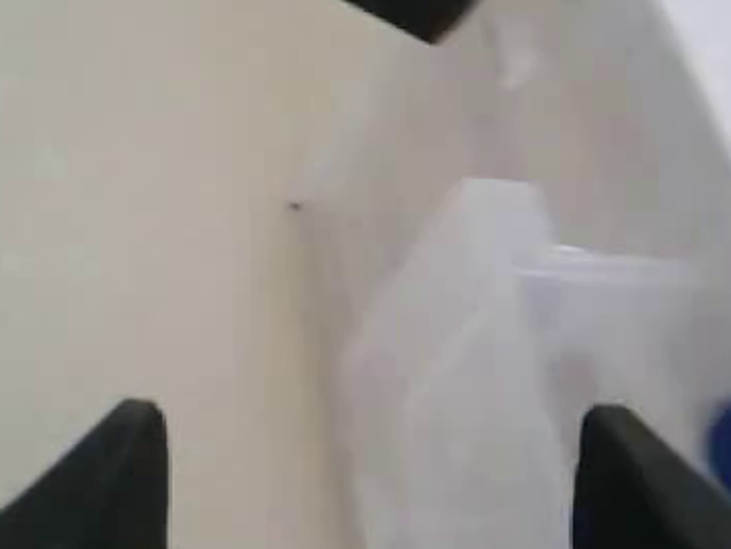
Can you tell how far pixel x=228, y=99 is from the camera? 49.8 cm.
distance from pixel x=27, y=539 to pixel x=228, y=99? 42.8 cm.
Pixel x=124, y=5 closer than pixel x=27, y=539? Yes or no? No.
